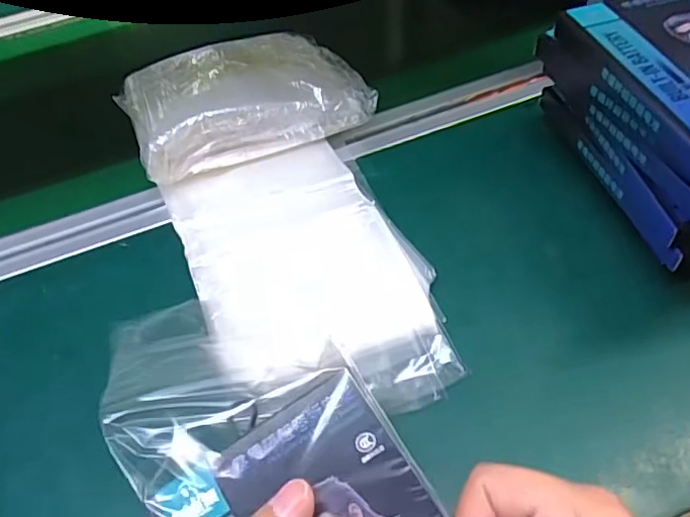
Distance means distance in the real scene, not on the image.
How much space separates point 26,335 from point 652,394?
1.191 ft

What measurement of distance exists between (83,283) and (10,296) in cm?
4.8

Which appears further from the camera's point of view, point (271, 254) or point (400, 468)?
point (271, 254)

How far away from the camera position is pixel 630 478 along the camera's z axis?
0.993 ft

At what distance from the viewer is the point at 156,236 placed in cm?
39.8

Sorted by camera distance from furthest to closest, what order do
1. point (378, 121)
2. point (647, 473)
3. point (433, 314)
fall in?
point (378, 121) → point (433, 314) → point (647, 473)

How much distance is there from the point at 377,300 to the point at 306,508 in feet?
0.538

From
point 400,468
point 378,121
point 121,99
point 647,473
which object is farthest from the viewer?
point 378,121

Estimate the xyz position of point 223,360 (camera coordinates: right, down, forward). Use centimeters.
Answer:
(-6.6, 5.5, 31.4)

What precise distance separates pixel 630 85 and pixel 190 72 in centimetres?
30.1

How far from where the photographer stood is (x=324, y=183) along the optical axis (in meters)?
0.418

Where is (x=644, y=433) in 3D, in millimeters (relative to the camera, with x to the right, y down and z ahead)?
(153, 90, 315)

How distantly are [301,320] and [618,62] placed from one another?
9.06 inches

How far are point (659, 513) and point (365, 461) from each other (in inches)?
6.34

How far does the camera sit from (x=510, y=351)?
13.66 inches

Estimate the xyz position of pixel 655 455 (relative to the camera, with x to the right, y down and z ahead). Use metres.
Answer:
(0.155, 0.099, 0.308)

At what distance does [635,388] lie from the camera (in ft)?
1.073

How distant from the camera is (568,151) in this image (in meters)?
0.430

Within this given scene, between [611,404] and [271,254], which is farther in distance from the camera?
[271,254]

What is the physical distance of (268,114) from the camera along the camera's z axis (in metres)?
0.418

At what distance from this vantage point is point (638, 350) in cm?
34.0

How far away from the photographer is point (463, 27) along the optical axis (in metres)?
0.724
